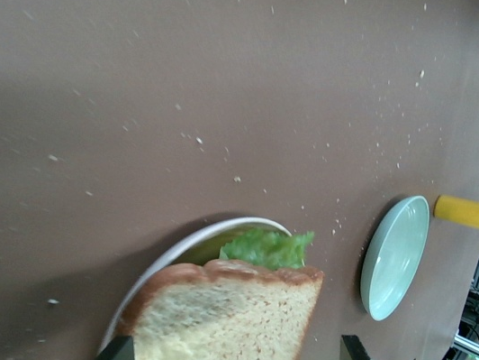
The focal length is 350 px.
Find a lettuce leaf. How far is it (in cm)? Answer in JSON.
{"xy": [270, 249], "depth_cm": 28.1}
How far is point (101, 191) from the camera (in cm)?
19.2
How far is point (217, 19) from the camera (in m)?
0.215
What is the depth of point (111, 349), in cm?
13.4
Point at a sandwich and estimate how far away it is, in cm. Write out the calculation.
Position in the image: (218, 327)
Edges: (117, 326), (307, 326)
Size in pixels = 307 - 117 = 190 px
Actual size ≈ 12.5 cm
Distance = focal length · actual size / size in pixels = 350 · 12.5 / 190 = 23.0 cm
